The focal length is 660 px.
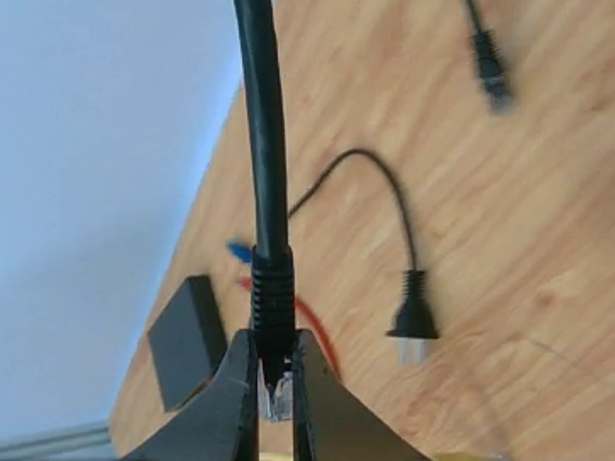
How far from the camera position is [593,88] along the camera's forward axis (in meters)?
0.30

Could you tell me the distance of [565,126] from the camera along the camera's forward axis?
1.035 feet

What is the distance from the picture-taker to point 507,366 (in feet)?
1.15

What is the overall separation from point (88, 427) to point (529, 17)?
97.2 centimetres

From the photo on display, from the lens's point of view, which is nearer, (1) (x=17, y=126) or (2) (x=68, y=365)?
(1) (x=17, y=126)

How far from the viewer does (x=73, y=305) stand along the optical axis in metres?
0.78

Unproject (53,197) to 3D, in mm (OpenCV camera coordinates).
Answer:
(-247, -32, 631)

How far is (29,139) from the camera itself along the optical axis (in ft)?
1.86

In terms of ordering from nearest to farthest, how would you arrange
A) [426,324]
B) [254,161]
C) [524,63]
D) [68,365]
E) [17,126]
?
[254,161] < [524,63] < [426,324] < [17,126] < [68,365]

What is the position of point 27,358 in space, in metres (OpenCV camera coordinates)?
(-0.363, 0.166, 0.832)

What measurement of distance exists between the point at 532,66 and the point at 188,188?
17.36 inches

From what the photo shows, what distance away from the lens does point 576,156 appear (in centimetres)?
31.0

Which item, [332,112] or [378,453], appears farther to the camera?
[332,112]

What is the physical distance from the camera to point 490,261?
0.36 meters

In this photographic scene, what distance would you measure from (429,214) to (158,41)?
0.937ft

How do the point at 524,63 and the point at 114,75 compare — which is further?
the point at 114,75

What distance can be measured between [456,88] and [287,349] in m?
0.27

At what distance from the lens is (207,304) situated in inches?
25.65

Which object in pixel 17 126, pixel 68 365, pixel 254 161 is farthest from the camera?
pixel 68 365

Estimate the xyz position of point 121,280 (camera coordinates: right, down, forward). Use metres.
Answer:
(-0.224, 0.060, 0.780)

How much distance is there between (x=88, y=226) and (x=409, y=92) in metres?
0.41

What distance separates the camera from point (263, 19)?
0.380 feet

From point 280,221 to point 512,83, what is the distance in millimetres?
250
